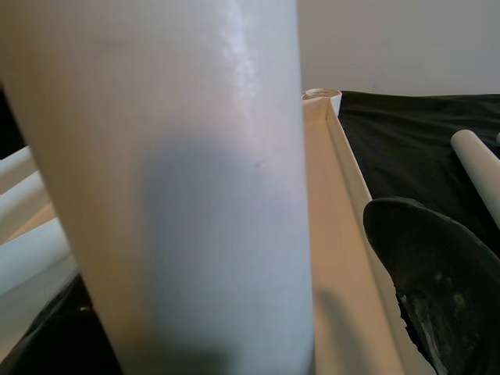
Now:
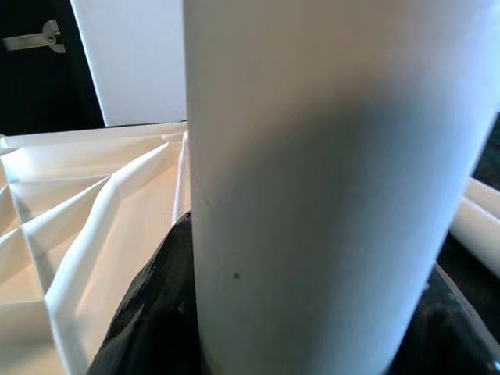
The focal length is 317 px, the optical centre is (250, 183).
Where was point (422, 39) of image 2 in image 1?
out of view
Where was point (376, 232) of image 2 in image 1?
out of view
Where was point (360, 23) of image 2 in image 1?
out of view
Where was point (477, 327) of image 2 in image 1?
on the gripper
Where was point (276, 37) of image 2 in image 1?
out of view
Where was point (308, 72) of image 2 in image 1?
out of view
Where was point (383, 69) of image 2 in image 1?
out of view
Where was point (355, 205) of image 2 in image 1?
out of view
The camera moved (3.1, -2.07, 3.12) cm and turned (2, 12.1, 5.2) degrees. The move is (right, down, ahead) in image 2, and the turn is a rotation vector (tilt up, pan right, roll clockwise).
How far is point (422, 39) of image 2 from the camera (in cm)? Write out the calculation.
Same point in image 1: out of view, so can't triangulate
Estimated depth ≈ 4.3 cm
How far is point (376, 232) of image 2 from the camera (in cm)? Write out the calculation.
Same point in image 1: out of view, so can't triangulate
Estimated depth ≈ 5.3 cm
